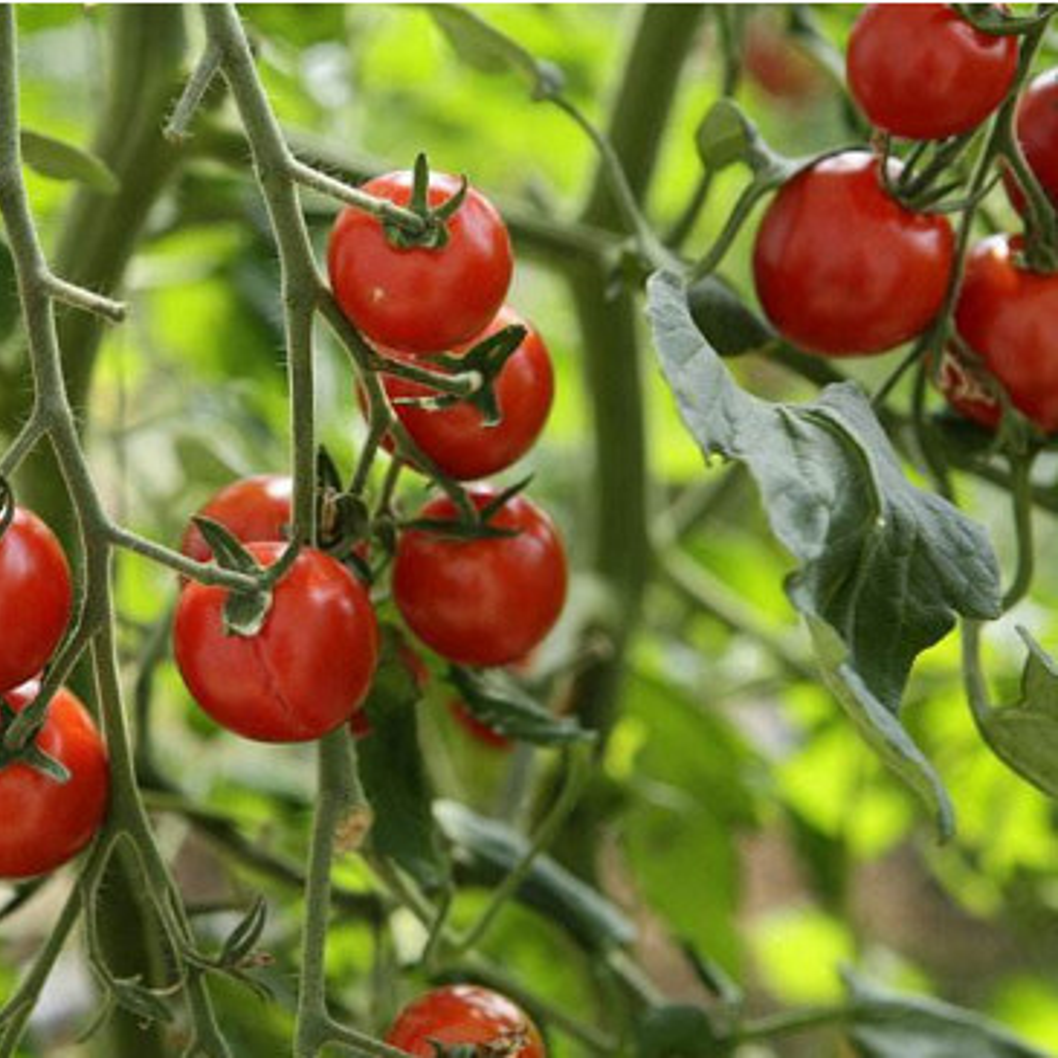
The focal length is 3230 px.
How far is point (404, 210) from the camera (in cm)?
43.2
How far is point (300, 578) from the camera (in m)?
0.44
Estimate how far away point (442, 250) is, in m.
0.43
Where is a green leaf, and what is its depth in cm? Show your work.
Location: (842, 534)
Edges: (668, 273), (952, 830)
Apparent span = sqrt((952 - 668)^2 + (830 - 273)^2) = 625 px
True span: about 8.4 cm
Distance from the camera = focal length * true span / apparent span = 3230 * 8.4 / 625 = 43.4 cm
